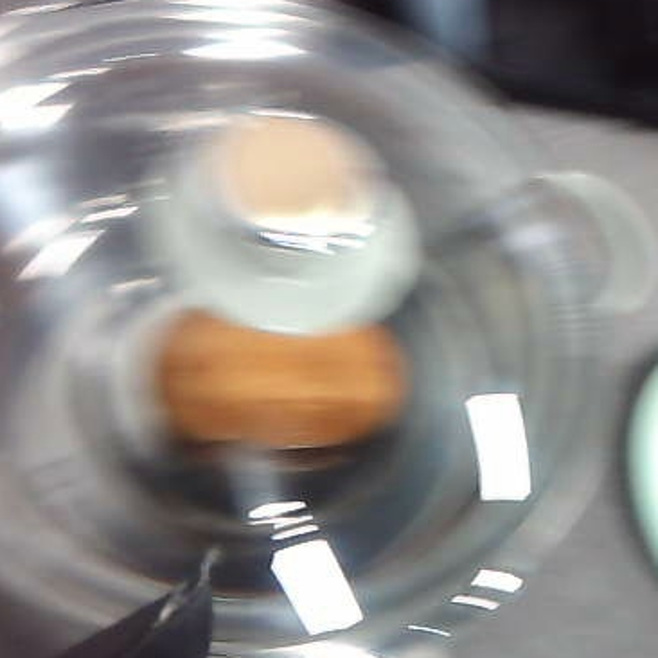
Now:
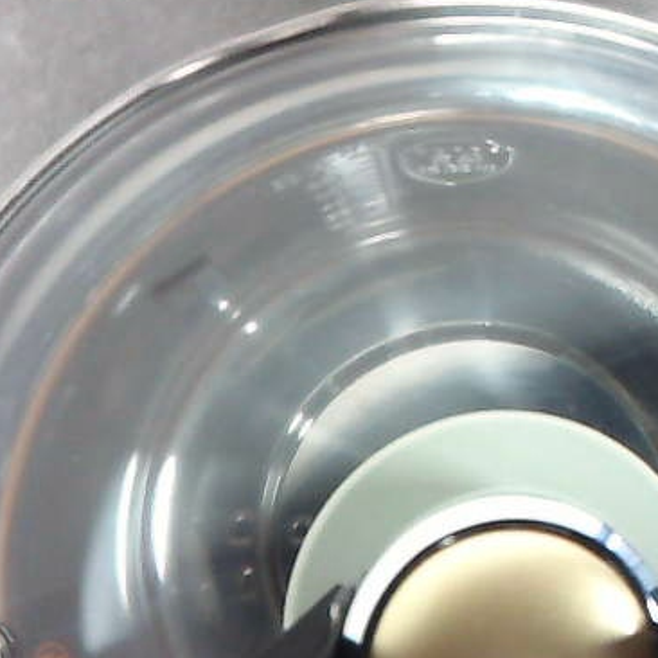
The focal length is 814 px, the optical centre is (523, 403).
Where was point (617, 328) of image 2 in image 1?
hidden
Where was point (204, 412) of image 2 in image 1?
[64, 261]
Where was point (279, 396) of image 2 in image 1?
[115, 280]
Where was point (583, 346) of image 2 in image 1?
hidden
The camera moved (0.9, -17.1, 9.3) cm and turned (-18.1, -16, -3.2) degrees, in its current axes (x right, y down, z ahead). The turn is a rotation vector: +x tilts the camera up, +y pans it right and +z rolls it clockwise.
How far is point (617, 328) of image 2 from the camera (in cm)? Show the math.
In image 1: hidden, so can't triangulate
Depth by eye: about 27.7 cm
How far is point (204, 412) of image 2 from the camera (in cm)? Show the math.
In image 1: (64, 261)
Lens distortion: small
Corrected for the turn = (64, 261) rotated by (18.1, 16, 3.2) degrees = (313, -18)
Disparity in y = -18 - 412 = -430 px
Pixels from centre = -18 - 403 = -421 px
Depth = (focal length * move down - pixels from centre * move ahead) / disparity = (814 * (-17.1) - (-421) * 9.3) / (-430) = (-13919.4 - (-3915.3)) / (-430) = -10004.1 / (-430) = 23.3 cm
